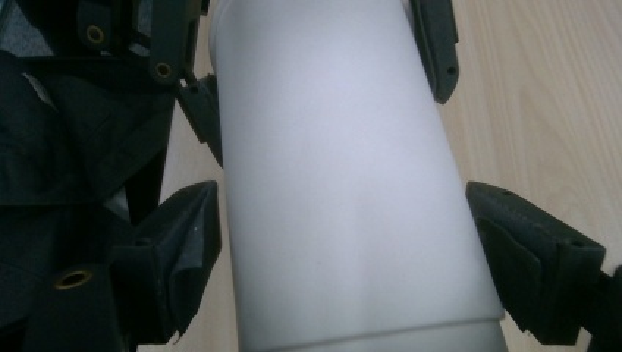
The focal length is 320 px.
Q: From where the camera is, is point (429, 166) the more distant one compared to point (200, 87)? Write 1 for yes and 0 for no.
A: 0
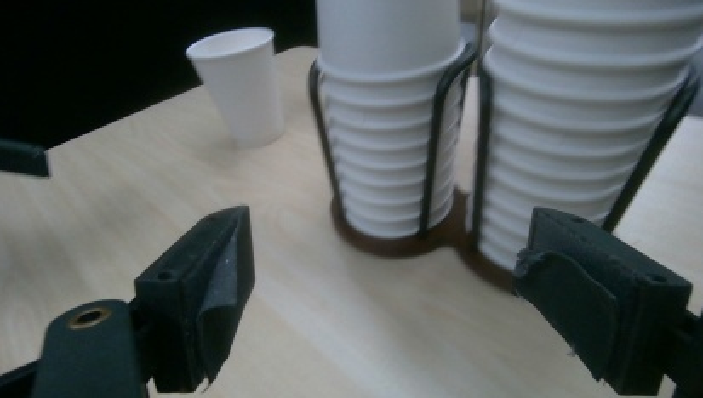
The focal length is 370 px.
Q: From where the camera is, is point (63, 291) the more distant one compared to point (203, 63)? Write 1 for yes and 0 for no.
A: 0
